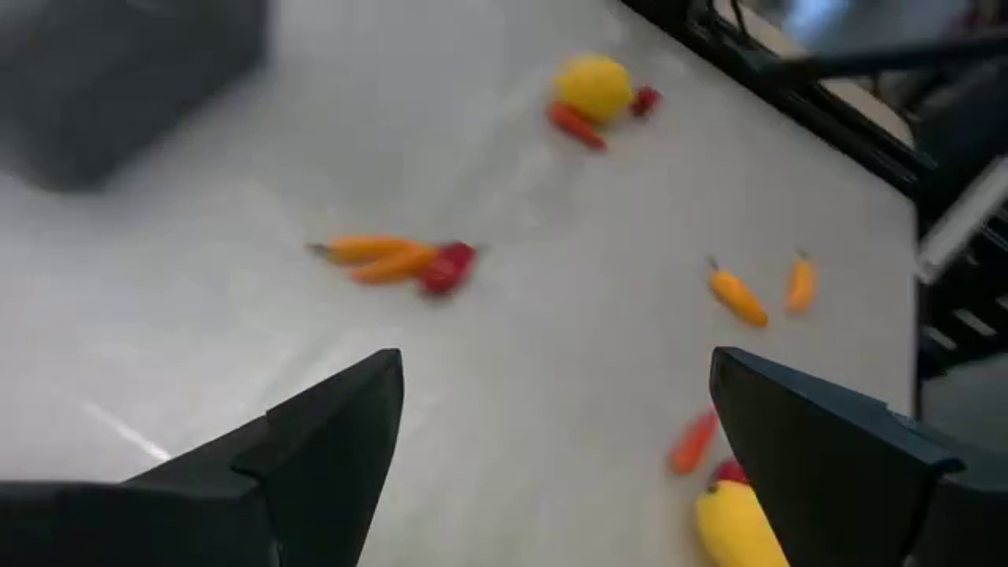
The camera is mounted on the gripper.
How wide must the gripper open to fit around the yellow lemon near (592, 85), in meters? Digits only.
0.063
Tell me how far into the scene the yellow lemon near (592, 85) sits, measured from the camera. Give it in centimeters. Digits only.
41.5
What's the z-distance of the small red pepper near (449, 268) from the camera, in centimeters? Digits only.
30.6
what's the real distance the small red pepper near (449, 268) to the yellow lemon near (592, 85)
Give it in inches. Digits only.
8.5
